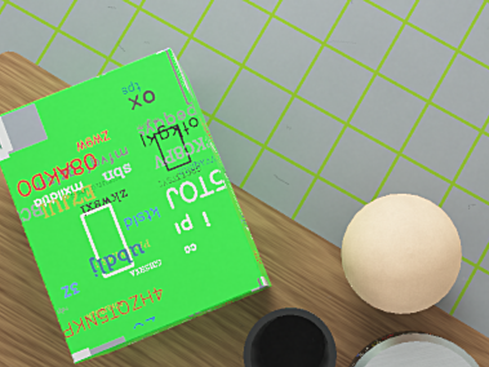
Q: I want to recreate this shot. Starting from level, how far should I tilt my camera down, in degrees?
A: 80 deg
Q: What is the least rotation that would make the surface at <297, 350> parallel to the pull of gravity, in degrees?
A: 90 deg
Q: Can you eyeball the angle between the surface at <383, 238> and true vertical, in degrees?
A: 65 deg
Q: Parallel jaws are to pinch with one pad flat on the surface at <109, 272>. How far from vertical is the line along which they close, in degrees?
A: 0 deg
